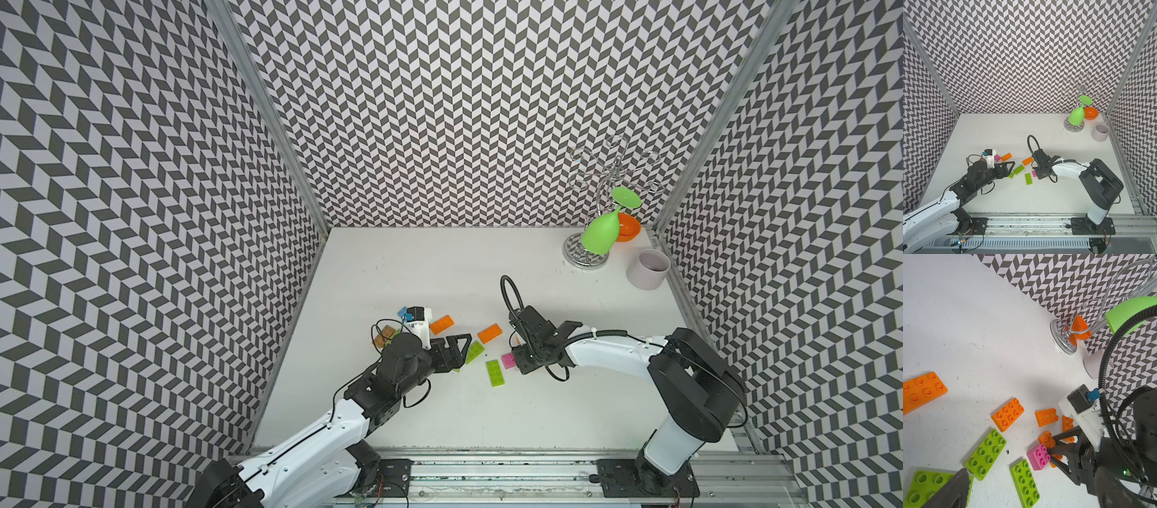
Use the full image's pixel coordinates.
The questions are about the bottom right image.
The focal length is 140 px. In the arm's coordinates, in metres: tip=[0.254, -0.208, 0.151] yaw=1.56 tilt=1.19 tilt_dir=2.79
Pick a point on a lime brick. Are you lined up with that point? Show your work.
Lime brick: at (932, 487)
Going straight down, the gripper lands at: (955, 479)
Offset right in the image ≈ -0.026 m
Offset up in the image ≈ -0.008 m
Image right, in the arm's axes = (cos(yaw), sin(yaw)) = (cos(1.56), sin(1.56)) = (0.011, 1.000)
Image up, in the arm's axes = (-sin(yaw), cos(yaw)) = (-1.000, 0.011)
Move = offset right × image right + offset up × image up = -0.026 × (0.011, 1.000) + (-0.008) × (-1.000, 0.011) = (0.008, -0.026) m
Goal = tip + move = (0.254, -0.208) + (0.008, -0.026) = (0.262, -0.234) m
Distance to move = √(0.008² + (-0.026)²) = 0.027 m
Lined up (within 0.02 m)? 0.027 ≥ 0.02, so no
